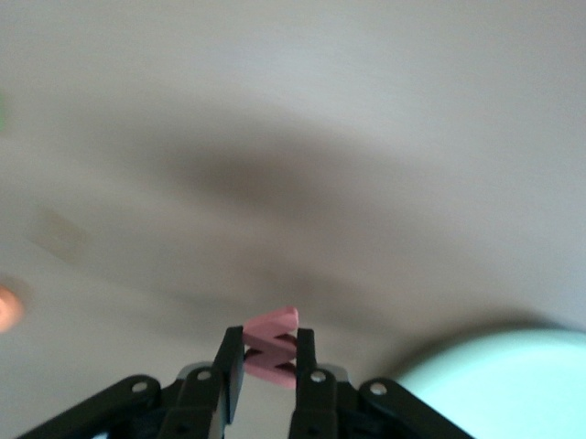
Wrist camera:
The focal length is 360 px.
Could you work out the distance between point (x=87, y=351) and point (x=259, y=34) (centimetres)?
21.1 cm
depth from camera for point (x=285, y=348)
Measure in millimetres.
147 mm
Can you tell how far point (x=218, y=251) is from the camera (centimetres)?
19.9 cm
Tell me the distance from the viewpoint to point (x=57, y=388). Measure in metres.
0.227 m
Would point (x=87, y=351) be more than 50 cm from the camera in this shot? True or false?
False
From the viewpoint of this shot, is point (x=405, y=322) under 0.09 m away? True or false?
False
